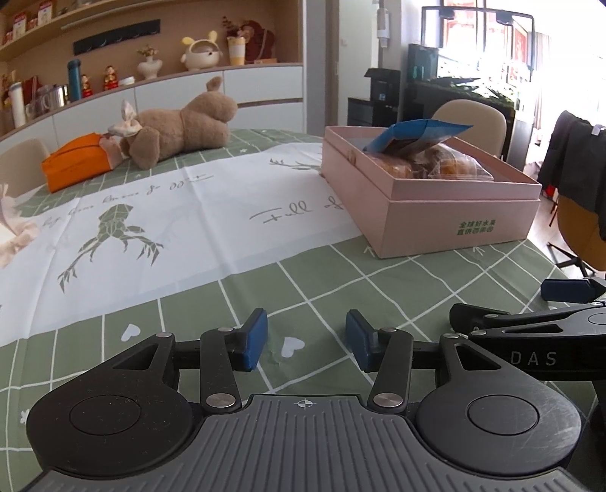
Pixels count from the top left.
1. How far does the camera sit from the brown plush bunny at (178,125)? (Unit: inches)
17.4
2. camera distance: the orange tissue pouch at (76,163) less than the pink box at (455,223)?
No.
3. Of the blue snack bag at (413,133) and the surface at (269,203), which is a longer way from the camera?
surface at (269,203)
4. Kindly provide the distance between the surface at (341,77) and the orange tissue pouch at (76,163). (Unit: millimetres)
3020
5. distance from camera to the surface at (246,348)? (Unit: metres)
0.098
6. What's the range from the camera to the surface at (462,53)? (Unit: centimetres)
207.8
